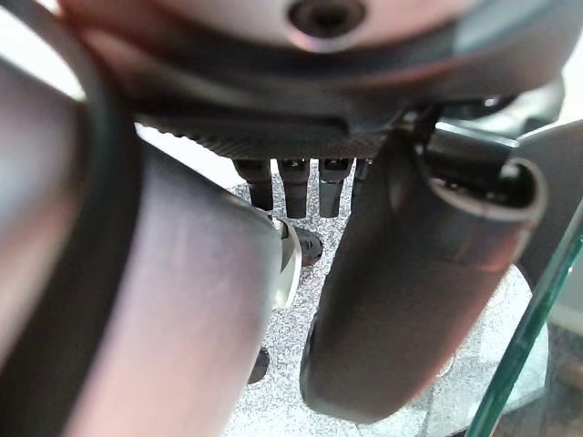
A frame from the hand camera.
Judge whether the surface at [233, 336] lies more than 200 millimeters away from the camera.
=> nope
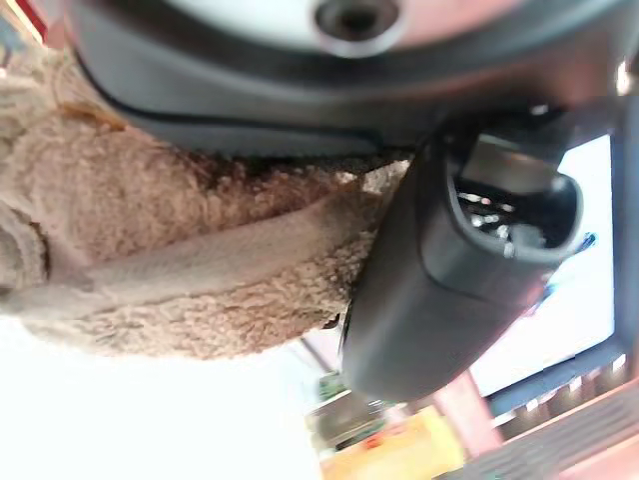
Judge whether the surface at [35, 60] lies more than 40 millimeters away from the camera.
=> yep
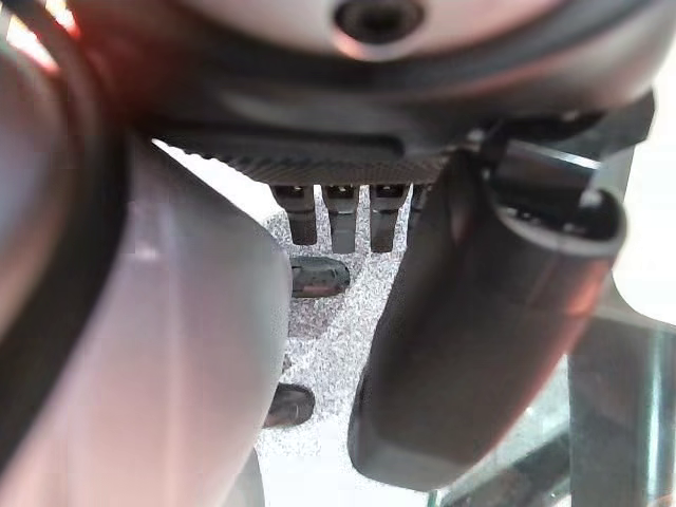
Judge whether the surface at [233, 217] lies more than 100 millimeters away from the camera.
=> nope
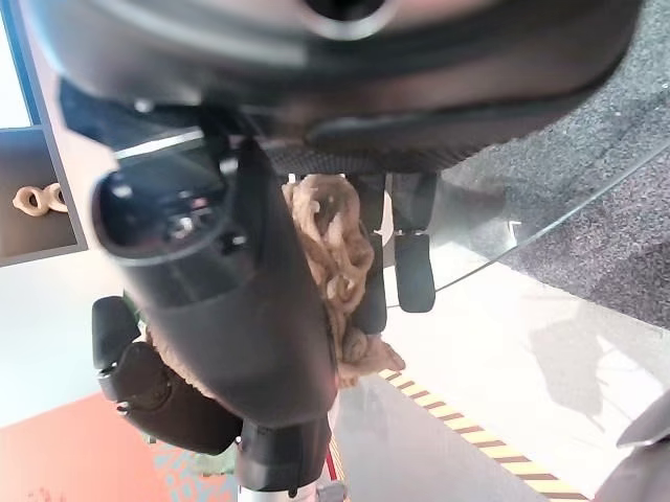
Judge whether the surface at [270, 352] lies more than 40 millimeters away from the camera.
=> yep
